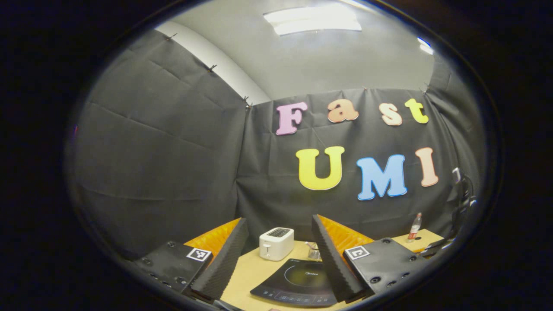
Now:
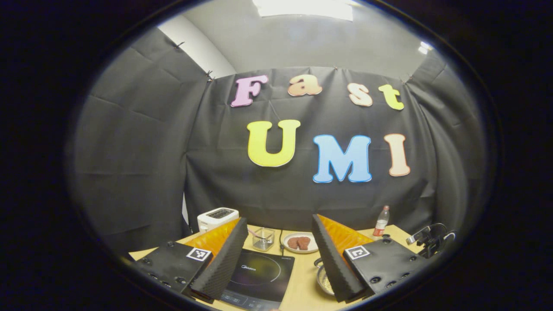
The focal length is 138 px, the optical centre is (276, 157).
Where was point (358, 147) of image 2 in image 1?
[394, 165]
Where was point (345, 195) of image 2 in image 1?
[385, 208]
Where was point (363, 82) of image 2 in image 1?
[391, 100]
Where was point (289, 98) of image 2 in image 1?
[330, 124]
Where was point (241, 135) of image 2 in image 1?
[290, 162]
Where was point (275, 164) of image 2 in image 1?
[325, 187]
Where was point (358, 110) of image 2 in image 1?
[391, 130]
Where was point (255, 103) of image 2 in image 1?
[299, 131]
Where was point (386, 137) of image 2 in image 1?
[417, 152]
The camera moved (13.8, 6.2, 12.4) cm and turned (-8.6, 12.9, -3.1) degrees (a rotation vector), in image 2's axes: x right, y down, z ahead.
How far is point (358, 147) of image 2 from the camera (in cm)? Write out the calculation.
Same point in image 1: (394, 165)
Lens distortion: too large to triangulate
Depth: about 83.2 cm
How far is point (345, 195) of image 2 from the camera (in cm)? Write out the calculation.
Same point in image 1: (385, 208)
Lens distortion: too large to triangulate
Depth: about 79.1 cm
